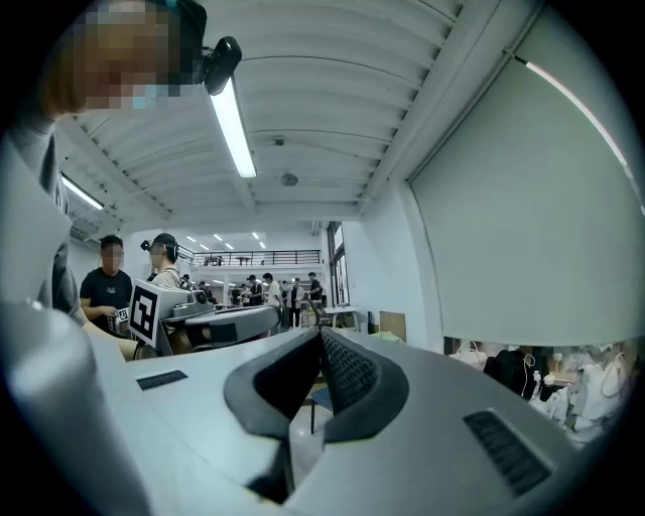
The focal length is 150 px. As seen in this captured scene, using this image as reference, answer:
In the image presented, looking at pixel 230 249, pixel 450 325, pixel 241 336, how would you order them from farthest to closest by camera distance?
1. pixel 230 249
2. pixel 450 325
3. pixel 241 336

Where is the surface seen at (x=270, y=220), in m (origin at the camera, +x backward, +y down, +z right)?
(-2.498, -0.591, -0.874)

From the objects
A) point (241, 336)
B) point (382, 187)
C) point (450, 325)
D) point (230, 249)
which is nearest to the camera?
point (241, 336)

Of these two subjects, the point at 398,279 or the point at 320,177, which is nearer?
the point at 398,279

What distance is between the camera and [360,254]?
9.373 ft

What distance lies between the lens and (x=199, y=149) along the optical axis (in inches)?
50.28

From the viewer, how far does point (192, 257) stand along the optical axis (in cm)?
366.5

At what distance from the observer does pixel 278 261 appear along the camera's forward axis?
12.892 feet

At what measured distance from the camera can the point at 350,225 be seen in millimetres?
3363

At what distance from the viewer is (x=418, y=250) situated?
1.405m

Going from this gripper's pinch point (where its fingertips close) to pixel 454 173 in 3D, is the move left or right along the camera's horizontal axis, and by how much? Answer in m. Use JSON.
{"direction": "right", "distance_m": 1.184}

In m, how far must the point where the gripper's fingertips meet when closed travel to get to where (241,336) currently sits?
0.092

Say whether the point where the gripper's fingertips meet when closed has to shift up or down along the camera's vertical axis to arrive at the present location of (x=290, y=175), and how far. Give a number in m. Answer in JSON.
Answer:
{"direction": "up", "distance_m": 0.885}

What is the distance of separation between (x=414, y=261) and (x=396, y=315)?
742mm

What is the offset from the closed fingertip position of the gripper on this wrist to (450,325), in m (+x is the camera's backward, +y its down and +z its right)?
(-0.983, 0.601, 1.208)

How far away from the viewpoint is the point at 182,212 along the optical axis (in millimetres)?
2296

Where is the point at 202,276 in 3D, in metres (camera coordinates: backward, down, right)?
(-3.630, 0.619, -3.370)

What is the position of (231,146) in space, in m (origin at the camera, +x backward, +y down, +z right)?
(-1.033, -0.930, -0.776)

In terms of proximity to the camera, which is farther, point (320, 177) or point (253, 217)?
point (253, 217)

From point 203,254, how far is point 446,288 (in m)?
5.150

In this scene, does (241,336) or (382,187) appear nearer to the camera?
(241,336)

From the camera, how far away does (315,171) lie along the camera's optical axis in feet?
6.231

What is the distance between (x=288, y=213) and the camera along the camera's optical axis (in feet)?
8.205

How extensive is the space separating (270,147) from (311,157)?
19.63 inches

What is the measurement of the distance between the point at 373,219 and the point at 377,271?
32.01 inches

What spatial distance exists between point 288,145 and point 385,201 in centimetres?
138.8

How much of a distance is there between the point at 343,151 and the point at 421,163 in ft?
2.982
